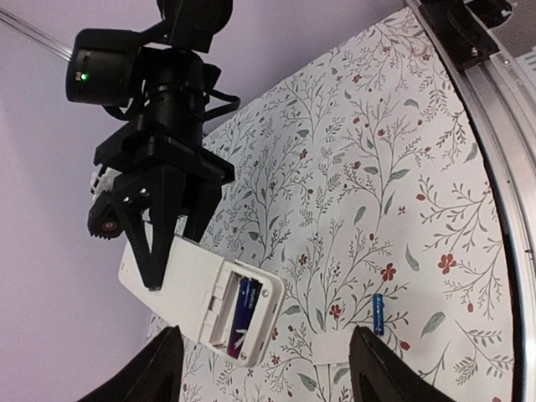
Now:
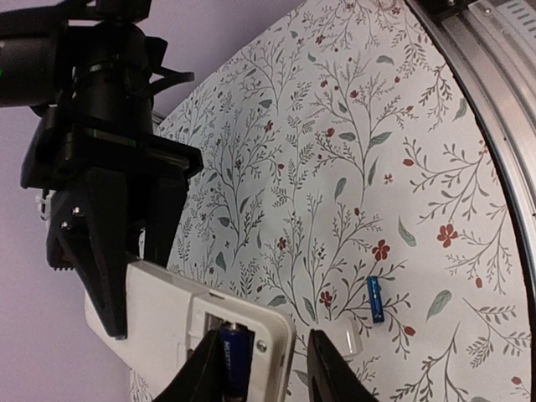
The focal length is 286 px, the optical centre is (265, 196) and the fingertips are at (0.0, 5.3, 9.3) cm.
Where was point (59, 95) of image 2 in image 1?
[131, 102]
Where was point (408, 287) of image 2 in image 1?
[408, 306]
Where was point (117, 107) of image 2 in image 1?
[180, 122]
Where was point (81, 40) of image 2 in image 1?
[152, 61]
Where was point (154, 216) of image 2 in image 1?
[197, 207]
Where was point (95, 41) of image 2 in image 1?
[164, 64]
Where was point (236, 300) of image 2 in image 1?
[254, 268]
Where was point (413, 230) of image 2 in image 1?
[418, 257]
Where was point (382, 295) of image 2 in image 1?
[384, 312]
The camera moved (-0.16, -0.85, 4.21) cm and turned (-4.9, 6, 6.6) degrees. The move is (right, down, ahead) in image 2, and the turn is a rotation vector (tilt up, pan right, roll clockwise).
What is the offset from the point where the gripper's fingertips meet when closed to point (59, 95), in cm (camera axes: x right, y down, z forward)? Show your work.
Match in image 1: (131, 102)
Lens distortion: too large to triangulate
Depth by eye ≈ 15.1 cm
Right of the camera ≈ -13.9 cm
Down from the camera ≈ -6.8 cm
Offset = (right, down, depth) − fingertips = (-13.9, -6.8, 15.1) − (0.0, 5.3, 9.3) = (-13.9, -12.1, 5.8) cm
Between the fingers? no
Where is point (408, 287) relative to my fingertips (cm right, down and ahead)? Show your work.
Match in image 1: (408, 306)
Lens distortion: too large to triangulate
Depth by eye ≈ 21.5 cm
Right of the camera ≈ 12.2 cm
Down from the camera ≈ 7.8 cm
Offset = (right, down, depth) − fingertips = (12.2, 7.8, 21.5) − (0.0, 5.3, 9.3) = (12.2, 2.5, 12.2) cm
Between the fingers? no
